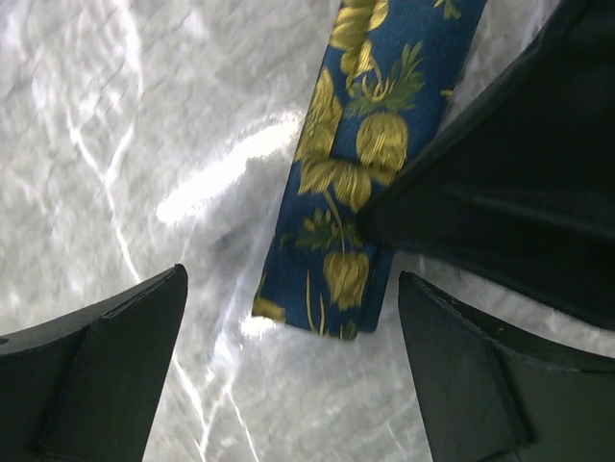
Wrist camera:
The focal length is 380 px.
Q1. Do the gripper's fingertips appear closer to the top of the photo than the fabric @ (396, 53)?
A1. No

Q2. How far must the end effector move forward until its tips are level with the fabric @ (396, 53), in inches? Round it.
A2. 2 inches

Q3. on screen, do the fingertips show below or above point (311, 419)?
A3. Above

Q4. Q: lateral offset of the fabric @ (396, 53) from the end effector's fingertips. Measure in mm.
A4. Right by 36 millimetres

